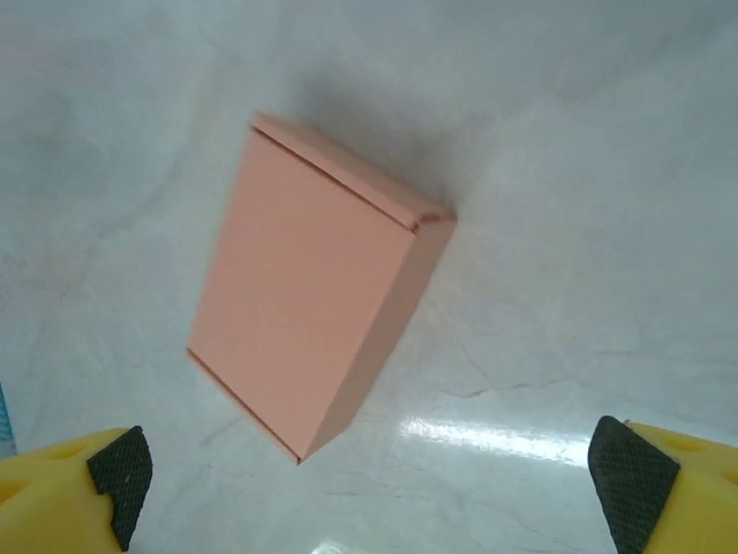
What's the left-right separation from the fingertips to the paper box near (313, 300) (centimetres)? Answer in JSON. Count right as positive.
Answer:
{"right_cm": -2.6}
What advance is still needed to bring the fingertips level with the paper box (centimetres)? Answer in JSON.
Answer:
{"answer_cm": 11.9}
